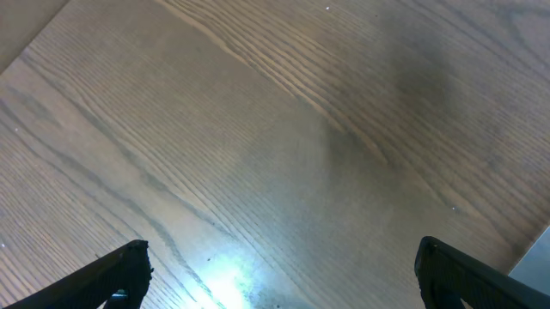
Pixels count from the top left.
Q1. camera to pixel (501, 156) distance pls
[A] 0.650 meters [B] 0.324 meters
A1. [B] 0.324 meters

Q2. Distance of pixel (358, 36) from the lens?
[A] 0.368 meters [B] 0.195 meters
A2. [A] 0.368 meters

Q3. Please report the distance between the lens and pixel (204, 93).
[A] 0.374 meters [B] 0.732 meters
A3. [A] 0.374 meters

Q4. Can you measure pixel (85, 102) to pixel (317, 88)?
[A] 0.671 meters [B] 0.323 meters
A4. [B] 0.323 meters

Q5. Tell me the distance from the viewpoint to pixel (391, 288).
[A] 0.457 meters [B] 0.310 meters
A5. [B] 0.310 meters

